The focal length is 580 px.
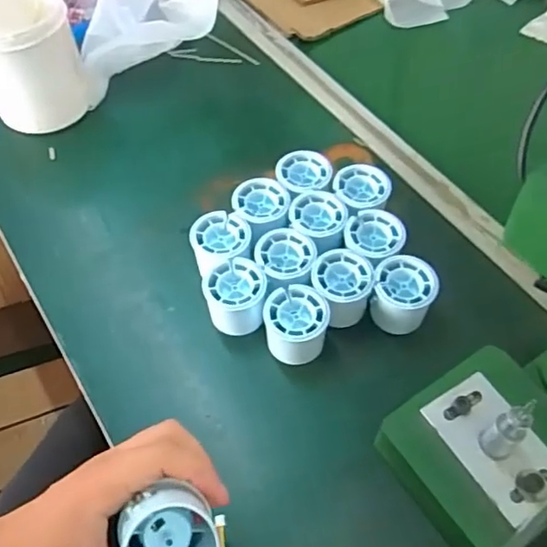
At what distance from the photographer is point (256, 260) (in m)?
0.521

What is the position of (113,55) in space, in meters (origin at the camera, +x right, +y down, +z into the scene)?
(-0.191, -0.261, 0.697)

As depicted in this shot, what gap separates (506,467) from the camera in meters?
0.412

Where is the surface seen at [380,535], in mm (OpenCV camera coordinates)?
(82, 202, 444)

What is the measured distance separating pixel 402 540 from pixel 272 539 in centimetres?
10.0

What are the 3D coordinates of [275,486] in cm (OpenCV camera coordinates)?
(0.2, 17.5, 47.3)

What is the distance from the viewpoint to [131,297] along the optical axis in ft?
1.860

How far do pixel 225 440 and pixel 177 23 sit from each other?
1.745 feet

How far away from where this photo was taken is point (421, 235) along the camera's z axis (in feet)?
2.009

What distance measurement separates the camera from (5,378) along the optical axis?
1.108 meters

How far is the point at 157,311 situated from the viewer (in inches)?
21.91

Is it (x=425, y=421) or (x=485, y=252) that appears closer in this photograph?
(x=425, y=421)

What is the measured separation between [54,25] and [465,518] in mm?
588

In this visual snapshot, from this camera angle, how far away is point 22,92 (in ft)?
2.084

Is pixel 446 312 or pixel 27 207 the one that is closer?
pixel 446 312

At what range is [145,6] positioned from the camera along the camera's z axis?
784mm

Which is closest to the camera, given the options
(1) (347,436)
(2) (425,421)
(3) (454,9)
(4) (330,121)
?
(2) (425,421)

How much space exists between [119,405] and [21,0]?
0.446 metres

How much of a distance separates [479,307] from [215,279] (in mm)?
253

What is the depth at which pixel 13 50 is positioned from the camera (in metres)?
0.590

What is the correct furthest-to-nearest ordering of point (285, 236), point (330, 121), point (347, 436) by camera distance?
point (330, 121)
point (285, 236)
point (347, 436)

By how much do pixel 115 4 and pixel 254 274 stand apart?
0.444 meters

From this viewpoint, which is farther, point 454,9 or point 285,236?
point 454,9
